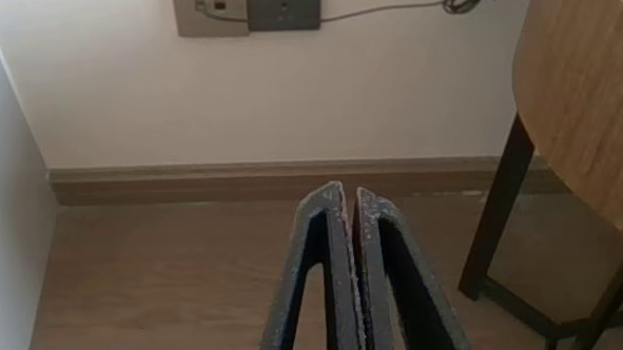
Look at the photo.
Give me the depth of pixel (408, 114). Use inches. 39.4 in
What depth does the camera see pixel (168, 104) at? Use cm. 96.5 cm
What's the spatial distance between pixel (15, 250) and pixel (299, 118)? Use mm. 439 mm
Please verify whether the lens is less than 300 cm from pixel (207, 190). Yes
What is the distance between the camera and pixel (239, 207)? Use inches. 44.7 in
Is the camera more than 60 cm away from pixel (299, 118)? Yes
